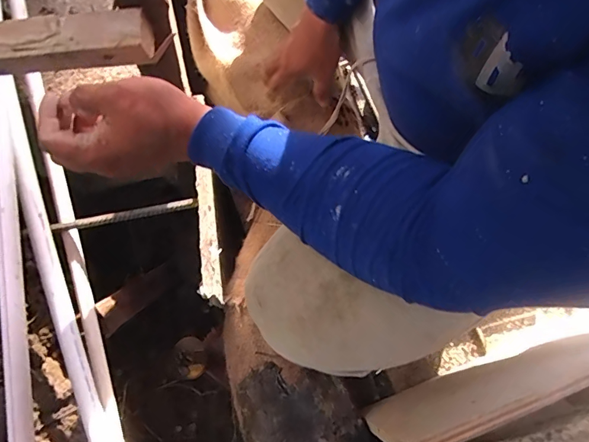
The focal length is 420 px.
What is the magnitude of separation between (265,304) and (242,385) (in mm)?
275

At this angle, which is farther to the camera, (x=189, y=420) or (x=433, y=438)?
(x=189, y=420)

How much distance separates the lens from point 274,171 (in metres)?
0.34

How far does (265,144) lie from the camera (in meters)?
0.35

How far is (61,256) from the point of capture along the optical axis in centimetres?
59.9

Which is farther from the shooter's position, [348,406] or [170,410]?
[170,410]

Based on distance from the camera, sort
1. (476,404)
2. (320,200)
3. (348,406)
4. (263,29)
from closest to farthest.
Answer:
(320,200) → (476,404) → (348,406) → (263,29)

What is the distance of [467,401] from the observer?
534 millimetres

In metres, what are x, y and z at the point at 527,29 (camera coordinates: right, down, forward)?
(0.099, -0.081, 0.178)

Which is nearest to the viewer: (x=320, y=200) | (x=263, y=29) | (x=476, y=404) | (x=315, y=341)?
(x=320, y=200)

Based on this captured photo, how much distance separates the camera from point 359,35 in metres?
0.54

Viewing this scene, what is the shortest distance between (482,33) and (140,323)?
2.533 ft

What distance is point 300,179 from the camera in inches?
13.15

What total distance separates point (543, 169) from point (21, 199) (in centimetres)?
61.0

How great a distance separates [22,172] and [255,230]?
1.118ft

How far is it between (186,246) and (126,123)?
57.8cm

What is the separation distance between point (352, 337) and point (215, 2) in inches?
26.50

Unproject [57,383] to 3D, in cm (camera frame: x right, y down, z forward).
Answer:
(-38.7, 26.4, 68.4)

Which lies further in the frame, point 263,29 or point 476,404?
point 263,29

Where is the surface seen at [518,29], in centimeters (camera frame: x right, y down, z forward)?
(9.7, -8.3, 18.2)

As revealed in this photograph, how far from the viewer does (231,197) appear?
2.858 feet

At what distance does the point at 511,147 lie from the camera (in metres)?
0.20

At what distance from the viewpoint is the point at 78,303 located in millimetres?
608
